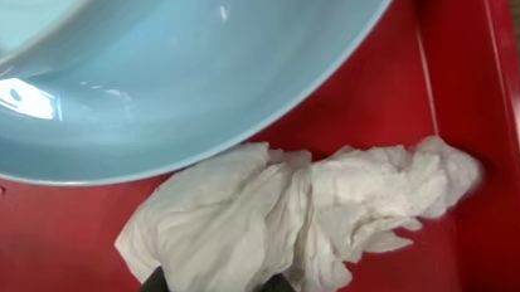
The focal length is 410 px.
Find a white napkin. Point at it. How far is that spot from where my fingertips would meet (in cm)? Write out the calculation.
Where the fingertips would meet: pixel (215, 284), depth ~ 9.5 cm
White napkin: pixel (263, 213), depth ~ 9.2 cm
Forward = object depth - fingertip depth = 9.2 - 9.5 = -0.3 cm
Right of the fingertips ~ 1.1 cm
Down from the fingertips ~ -1.7 cm
Total distance = sqrt(forward**2 + right**2 + down**2) = sqrt((-0.3)**2 + 1.1**2 + (-1.7)**2) = 2.0 cm
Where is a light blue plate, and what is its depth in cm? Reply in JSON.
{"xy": [272, 4], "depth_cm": 11.5}
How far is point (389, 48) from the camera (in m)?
0.11
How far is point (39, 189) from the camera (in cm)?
12.8
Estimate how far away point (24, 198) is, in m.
0.13
